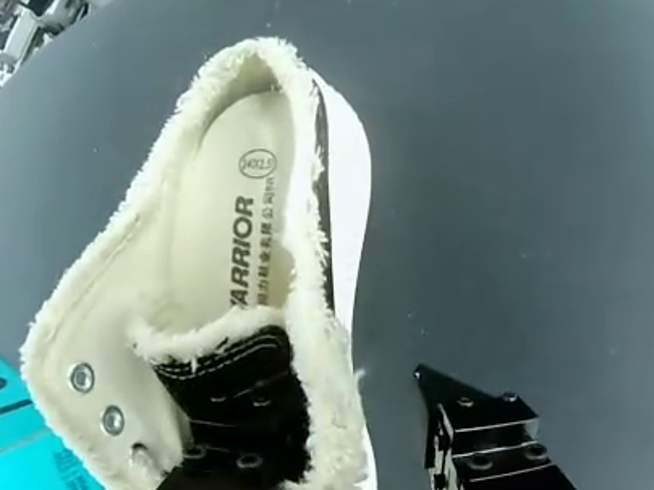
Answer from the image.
Question: I need to know which is nearer the camera, point (491, 473) or point (543, 329).
Answer: Point (491, 473)

Question: point (201, 380) further than 20 cm from cam
Answer: Nope

Question: Tell me the distance between point (201, 380) and point (491, 473). (Unit: centimetres) Round it.
Answer: About 8 cm

Question: Length of the straight line joining point (543, 329) and point (572, 18)? (Unit: centimetres) Round it.
Answer: About 16 cm

